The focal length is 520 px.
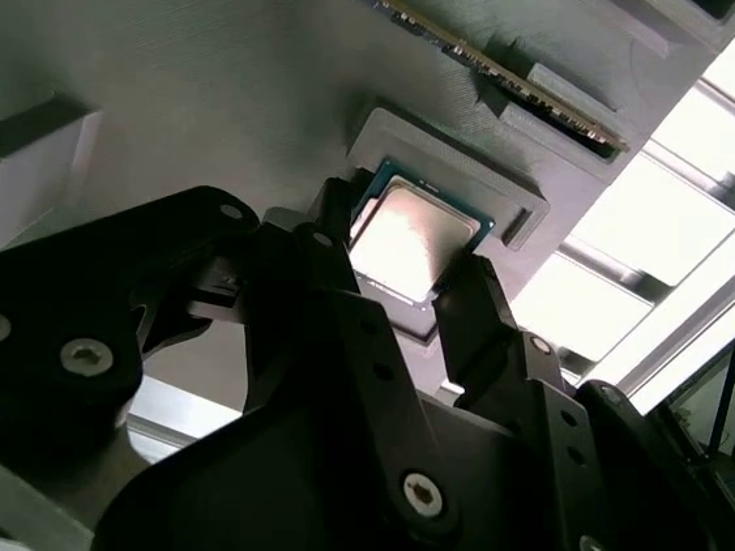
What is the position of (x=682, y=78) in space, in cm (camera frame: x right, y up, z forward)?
(8.5, 5.3, 13.8)

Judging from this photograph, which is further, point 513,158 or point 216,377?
point 216,377

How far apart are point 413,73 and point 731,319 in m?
0.148

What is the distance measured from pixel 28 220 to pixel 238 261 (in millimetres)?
73

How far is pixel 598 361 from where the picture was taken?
20.0cm

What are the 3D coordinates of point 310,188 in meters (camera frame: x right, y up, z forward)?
(-0.017, 0.026, 0.157)

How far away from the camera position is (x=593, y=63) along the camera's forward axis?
0.137 m

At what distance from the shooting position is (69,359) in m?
0.065

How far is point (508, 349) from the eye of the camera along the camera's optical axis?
11.9 centimetres

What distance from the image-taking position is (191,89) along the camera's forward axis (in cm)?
14.2

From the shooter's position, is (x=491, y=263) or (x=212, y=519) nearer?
(x=212, y=519)

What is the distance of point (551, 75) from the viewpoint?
11.6 centimetres

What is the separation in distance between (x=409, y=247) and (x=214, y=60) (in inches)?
2.92

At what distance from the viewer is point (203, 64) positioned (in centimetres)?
13.9

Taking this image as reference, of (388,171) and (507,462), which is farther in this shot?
(388,171)

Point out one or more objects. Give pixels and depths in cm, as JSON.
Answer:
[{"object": "thin gold-edged circuit strip", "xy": [496, 76], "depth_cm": 11.6}]

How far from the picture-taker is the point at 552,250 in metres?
0.166

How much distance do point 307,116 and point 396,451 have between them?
10.6 cm
